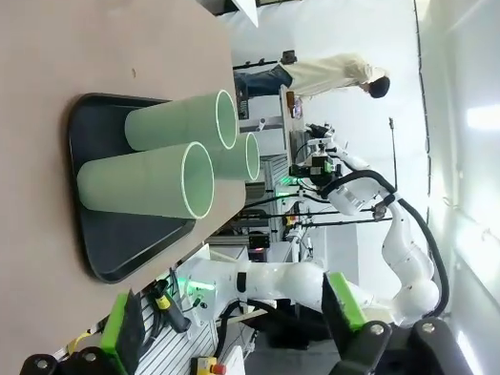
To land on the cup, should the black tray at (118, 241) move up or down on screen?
up

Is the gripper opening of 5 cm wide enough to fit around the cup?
No

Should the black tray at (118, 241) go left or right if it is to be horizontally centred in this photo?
right

